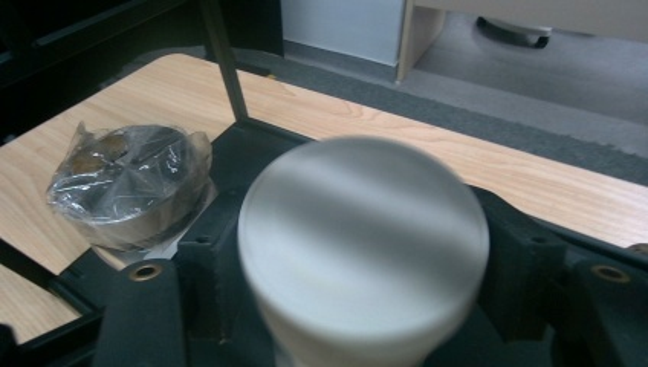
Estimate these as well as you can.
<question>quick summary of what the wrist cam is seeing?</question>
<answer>A blurry pale round-topped object sits close to the camera between dark gripper parts, with a plastic-wrapped round item on the left and a light wood surface behind.</answer>
<question>Could you check if the spot at pixel 546,118 is closer to the camera than 200 centimeters?</question>
<answer>yes</answer>
<question>The spot at pixel 592,136 or the pale lid at 364,245: which one is farther away from the camera?</question>
<answer>the spot at pixel 592,136</answer>
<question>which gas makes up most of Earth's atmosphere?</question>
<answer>Nitrogen</answer>
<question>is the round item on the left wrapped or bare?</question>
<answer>Wrapped in clear plastic</answer>
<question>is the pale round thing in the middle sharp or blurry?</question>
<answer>Blurry</answer>
